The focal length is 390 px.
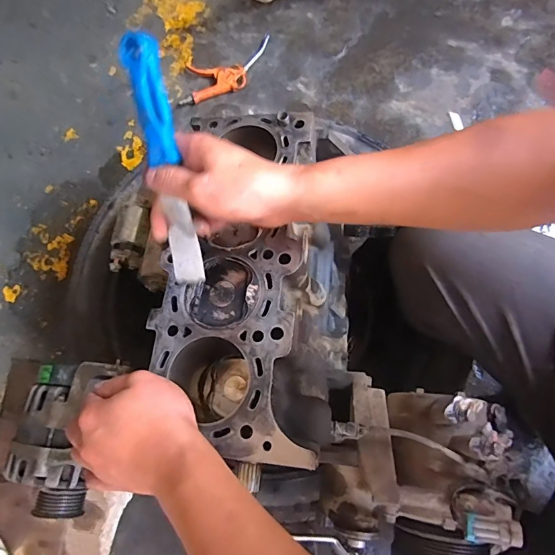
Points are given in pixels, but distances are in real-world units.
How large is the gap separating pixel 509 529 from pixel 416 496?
0.083 m

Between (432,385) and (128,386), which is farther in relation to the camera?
(432,385)

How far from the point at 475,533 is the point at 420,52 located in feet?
2.887

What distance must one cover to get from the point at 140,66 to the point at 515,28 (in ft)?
3.017

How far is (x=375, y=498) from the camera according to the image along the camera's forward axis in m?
0.411

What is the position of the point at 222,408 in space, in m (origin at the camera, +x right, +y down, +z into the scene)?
(-0.059, 0.141, 0.423)

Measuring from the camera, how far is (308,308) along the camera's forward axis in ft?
1.572

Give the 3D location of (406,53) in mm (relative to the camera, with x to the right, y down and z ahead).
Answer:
(277, -483, 850)

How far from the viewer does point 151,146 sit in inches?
13.10

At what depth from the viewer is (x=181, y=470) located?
277 mm

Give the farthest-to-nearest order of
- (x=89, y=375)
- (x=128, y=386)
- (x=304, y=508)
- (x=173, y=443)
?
(x=304, y=508) → (x=89, y=375) → (x=128, y=386) → (x=173, y=443)

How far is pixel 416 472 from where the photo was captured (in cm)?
42.5

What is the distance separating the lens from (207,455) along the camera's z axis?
0.289m

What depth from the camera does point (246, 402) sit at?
335 mm

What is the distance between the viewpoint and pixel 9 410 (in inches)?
28.17

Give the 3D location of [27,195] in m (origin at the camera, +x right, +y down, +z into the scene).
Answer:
(-0.515, -0.170, 0.812)

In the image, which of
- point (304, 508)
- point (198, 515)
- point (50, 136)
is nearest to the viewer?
point (198, 515)

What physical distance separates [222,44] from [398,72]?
1.282ft

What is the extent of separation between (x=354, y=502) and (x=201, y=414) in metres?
0.190

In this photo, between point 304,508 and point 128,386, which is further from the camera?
point 304,508

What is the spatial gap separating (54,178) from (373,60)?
0.715 meters

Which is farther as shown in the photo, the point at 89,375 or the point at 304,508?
the point at 304,508

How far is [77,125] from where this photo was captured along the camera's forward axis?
0.846 m
